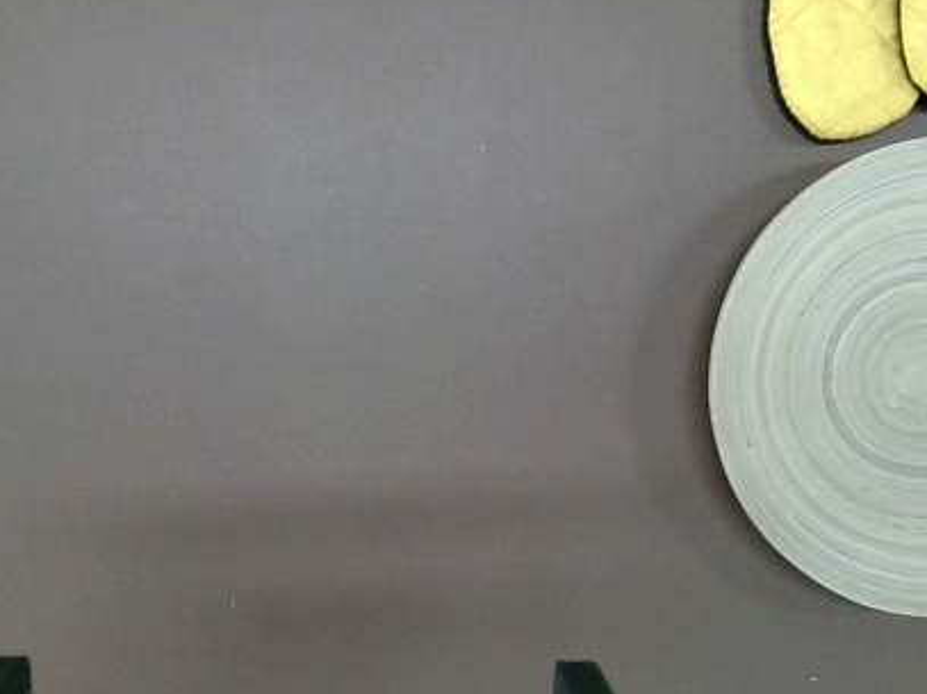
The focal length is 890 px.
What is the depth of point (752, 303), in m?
0.546
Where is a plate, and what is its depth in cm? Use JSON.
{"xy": [896, 340], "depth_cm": 55.3}
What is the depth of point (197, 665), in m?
0.587
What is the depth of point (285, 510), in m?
0.580
